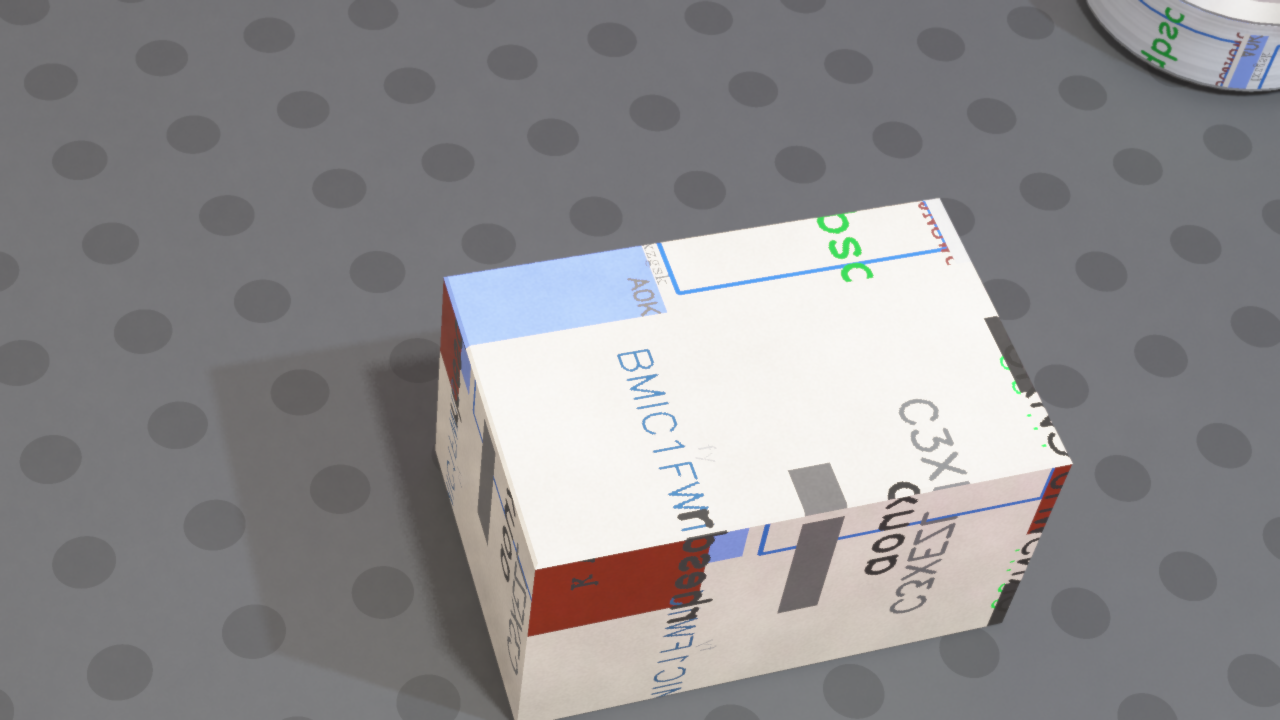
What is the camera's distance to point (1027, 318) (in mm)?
582

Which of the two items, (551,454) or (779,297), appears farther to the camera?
(779,297)

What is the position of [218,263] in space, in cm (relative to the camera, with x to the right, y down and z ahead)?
(-11.0, -2.5, 56.5)

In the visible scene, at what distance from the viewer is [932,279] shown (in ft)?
1.628

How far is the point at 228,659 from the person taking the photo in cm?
49.4

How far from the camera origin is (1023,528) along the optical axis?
48.5 cm

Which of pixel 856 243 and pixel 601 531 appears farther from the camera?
pixel 856 243

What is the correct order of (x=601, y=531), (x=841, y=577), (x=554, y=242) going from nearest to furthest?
(x=601, y=531), (x=841, y=577), (x=554, y=242)

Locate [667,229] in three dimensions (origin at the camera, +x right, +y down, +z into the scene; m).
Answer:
(0.007, -0.035, 0.588)

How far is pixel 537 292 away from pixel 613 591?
2.81 inches

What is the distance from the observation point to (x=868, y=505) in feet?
1.499

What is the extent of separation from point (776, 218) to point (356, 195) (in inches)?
4.51

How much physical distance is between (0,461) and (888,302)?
0.705ft

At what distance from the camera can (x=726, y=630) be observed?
48.2cm

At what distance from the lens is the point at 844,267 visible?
49.6 cm

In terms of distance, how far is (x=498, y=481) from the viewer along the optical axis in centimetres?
46.0

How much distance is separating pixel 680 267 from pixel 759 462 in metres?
0.055

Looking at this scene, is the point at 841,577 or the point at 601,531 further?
the point at 841,577

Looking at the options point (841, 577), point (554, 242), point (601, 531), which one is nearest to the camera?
point (601, 531)

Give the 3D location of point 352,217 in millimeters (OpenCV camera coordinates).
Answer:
(-77, -38, 580)

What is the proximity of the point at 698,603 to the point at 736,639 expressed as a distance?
0.074 ft

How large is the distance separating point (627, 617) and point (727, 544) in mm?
29

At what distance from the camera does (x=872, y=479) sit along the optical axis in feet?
1.507
